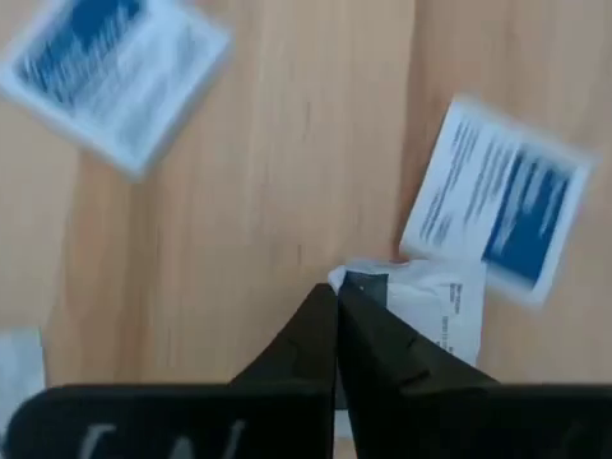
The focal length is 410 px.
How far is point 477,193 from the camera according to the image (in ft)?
0.411

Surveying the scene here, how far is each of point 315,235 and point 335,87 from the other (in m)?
0.045

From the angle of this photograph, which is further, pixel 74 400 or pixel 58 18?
pixel 58 18

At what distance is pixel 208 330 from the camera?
114mm

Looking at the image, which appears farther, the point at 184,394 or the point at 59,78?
the point at 59,78

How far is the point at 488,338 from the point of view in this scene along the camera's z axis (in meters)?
0.122

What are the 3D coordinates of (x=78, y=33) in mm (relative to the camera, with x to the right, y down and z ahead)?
(-66, -56, 117)

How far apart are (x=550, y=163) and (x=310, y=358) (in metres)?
0.107

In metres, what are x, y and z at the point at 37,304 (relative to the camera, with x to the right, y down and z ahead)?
(-0.073, 0.020, 0.110)

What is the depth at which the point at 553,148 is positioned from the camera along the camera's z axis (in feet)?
0.426

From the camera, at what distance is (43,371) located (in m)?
0.108

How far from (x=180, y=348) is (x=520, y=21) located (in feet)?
0.476

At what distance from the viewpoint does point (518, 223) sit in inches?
4.96

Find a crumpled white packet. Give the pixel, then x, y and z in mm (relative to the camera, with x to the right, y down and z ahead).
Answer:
(437, 306), at (37, 22, 115)

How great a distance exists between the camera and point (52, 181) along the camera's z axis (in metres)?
0.113

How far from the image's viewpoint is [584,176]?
0.130 metres

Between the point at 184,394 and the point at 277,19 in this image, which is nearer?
the point at 184,394

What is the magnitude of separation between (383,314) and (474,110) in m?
0.078
